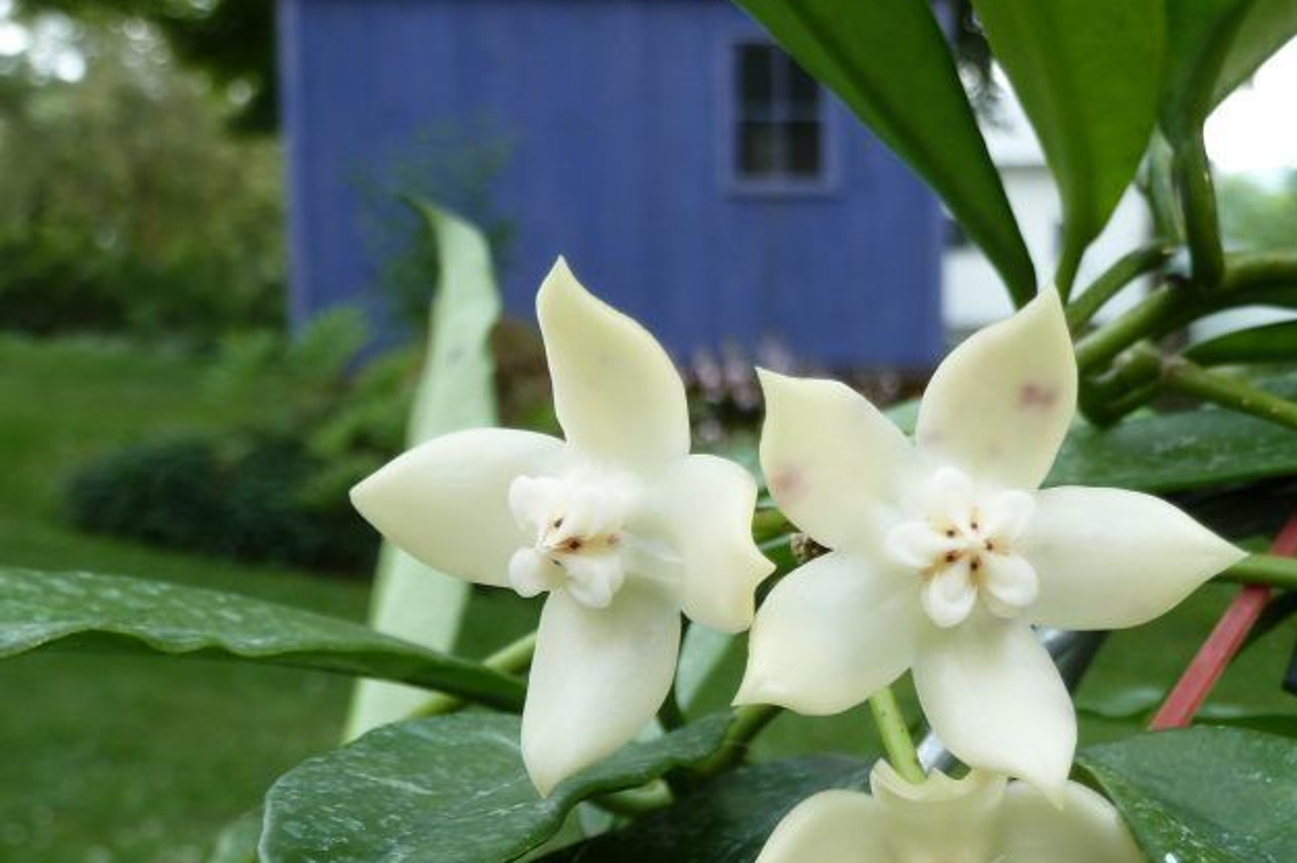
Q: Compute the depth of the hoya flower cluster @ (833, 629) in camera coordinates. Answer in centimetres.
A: 40.3 centimetres
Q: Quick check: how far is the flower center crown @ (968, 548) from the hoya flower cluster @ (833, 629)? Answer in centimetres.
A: 2.1 centimetres
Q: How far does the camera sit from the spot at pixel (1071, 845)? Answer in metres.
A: 0.424 metres
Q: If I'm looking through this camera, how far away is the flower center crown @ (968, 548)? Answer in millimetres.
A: 404 millimetres
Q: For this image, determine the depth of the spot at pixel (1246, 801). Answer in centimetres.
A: 43.9 centimetres
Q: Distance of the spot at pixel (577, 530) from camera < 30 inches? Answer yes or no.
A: yes
